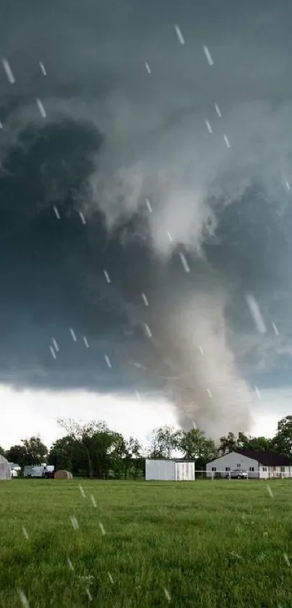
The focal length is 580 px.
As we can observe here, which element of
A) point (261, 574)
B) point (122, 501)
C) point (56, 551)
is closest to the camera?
point (261, 574)

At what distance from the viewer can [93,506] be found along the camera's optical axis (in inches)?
901

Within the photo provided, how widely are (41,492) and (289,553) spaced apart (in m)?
29.4

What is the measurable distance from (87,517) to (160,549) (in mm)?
7013

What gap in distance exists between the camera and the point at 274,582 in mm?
8914

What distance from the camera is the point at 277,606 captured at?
7.70m

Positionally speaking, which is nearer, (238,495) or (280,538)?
(280,538)

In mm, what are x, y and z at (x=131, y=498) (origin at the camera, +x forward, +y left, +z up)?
(28422, 710, -9555)

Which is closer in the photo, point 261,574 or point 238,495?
point 261,574

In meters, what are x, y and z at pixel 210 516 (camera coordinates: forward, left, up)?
(17.42, -1.94, -6.38)

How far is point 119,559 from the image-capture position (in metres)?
10.3

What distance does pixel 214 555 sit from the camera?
35.0ft

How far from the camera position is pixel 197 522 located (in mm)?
15859

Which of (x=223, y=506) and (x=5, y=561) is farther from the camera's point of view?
(x=223, y=506)

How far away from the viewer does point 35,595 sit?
8.13 metres

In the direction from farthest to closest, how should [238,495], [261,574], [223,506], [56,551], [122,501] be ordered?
1. [238,495]
2. [122,501]
3. [223,506]
4. [56,551]
5. [261,574]

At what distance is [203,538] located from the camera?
12.7 m

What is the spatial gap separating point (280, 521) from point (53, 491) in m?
25.7

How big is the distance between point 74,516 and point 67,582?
9346mm

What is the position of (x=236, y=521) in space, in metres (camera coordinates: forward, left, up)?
(16.23, -2.54, -6.09)

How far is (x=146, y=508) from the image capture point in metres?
21.5

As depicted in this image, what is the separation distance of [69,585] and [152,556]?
237 centimetres

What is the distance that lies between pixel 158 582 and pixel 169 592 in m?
0.46
